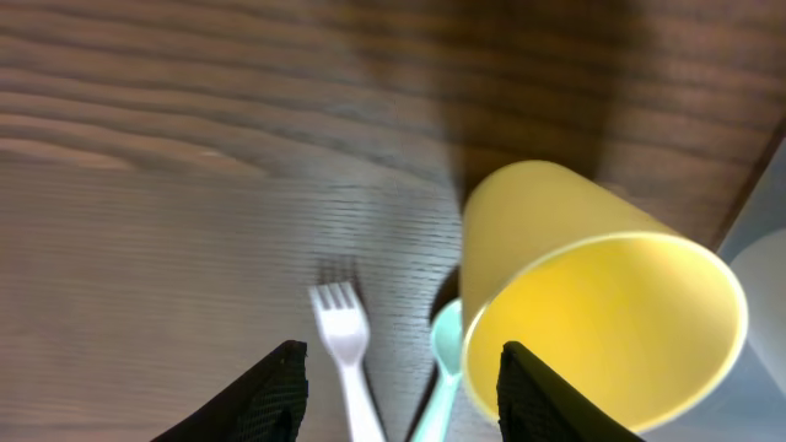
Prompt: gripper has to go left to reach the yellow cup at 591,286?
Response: No.

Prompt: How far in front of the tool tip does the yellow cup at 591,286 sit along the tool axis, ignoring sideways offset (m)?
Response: Roughly 0.060 meters.

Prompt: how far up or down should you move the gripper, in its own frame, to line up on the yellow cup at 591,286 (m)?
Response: Down 0.021 meters.

